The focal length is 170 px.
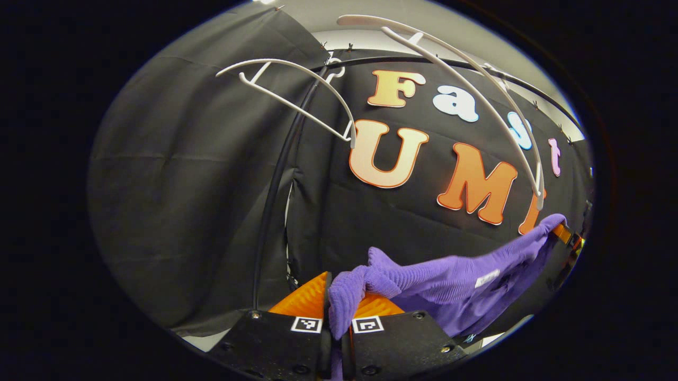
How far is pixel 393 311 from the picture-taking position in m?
0.078

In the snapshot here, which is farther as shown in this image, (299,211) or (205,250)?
(299,211)

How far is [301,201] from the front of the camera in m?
0.834

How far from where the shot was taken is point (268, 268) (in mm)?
831

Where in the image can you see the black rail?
[403, 59]

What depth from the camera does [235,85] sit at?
0.416 metres

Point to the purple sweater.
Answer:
(455, 274)

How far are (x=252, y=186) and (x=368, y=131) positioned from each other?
0.556m

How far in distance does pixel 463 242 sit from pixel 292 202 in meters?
0.839

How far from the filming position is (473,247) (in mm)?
502

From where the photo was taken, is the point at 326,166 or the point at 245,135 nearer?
the point at 245,135

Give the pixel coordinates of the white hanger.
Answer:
(476, 90)

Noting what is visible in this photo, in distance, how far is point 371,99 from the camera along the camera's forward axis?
2.153ft

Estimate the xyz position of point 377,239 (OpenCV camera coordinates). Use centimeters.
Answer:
(16.6, 22.5, 67.2)

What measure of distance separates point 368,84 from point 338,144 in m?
0.393

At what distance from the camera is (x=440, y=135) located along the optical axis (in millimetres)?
556

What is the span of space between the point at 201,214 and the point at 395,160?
0.785 m

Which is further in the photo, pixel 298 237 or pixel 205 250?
pixel 298 237

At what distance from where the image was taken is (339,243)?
74.8 centimetres

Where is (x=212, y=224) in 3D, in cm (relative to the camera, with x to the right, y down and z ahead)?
(-49.0, 13.9, 52.0)
